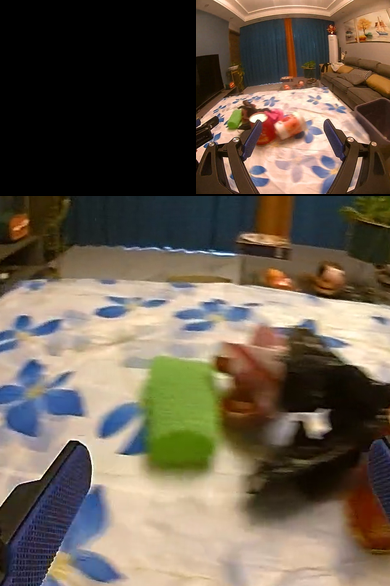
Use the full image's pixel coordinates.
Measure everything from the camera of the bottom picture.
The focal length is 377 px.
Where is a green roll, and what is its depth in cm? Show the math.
Pixel: (180, 411)
Opposite edges: (142, 416), (219, 411)
Apparent span = sqrt((219 - 142)**2 + (416 - 411)**2) = 77 px
Real span ~ 5.8 cm
Distance = focal length * real span / apparent span = 377 * 5.8 / 77 = 28.4 cm
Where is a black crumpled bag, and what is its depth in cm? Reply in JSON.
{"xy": [335, 387], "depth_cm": 25.1}
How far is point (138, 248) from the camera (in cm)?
306.9
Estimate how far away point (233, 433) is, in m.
0.293
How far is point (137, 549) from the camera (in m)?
0.192
